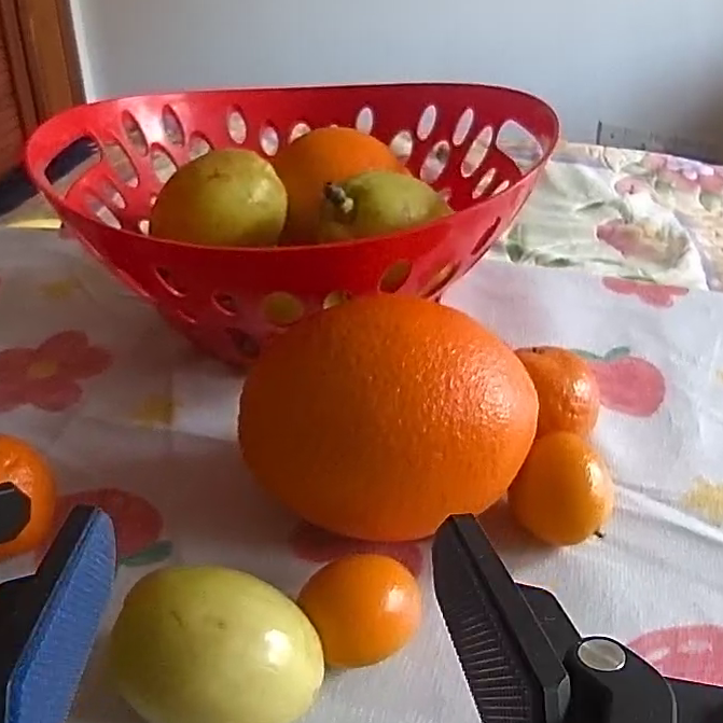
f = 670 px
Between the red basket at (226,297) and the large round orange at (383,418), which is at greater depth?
In terms of distance to the camera, between the red basket at (226,297) and the large round orange at (383,418) the larger belongs to the red basket.
